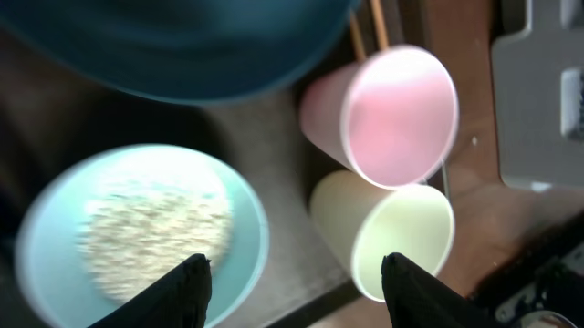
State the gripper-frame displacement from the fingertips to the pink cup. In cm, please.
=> 6.1 cm to the right, 1.6 cm up and 13.4 cm forward to reach the pink cup.
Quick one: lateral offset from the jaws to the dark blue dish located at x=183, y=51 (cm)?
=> Around 6.9 cm to the left.
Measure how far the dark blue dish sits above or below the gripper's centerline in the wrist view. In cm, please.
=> Jog 5.4 cm up.
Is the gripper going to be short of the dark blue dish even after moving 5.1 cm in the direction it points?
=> Yep.
